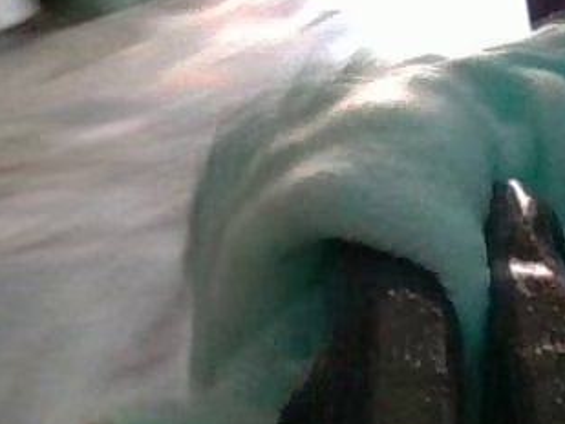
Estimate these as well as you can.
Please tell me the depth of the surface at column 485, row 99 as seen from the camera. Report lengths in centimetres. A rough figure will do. 11
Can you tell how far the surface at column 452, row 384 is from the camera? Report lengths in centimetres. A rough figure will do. 6
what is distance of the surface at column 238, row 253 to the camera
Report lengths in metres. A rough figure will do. 0.09
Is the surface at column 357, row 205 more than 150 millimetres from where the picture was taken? no
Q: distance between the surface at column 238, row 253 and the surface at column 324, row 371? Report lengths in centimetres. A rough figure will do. 3
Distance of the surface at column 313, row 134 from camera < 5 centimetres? no
